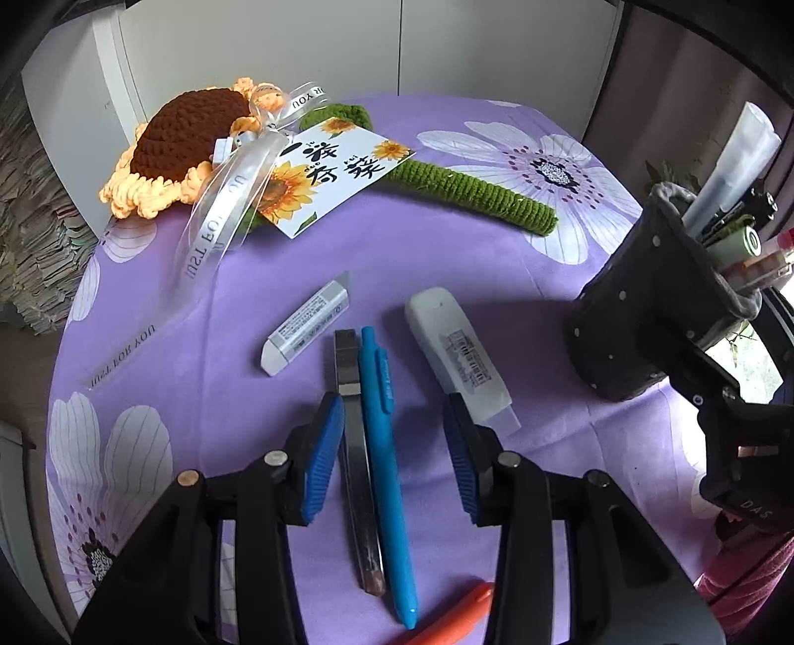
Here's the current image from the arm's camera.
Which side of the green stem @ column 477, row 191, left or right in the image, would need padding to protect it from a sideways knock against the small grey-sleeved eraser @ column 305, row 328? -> left
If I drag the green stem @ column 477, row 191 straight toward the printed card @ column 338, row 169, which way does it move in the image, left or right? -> left
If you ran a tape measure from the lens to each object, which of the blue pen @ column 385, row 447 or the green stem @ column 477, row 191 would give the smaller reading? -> the blue pen
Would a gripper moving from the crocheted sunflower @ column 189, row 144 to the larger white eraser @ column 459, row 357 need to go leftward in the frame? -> no
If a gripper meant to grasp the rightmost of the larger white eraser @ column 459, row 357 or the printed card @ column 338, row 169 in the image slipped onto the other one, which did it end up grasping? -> the printed card
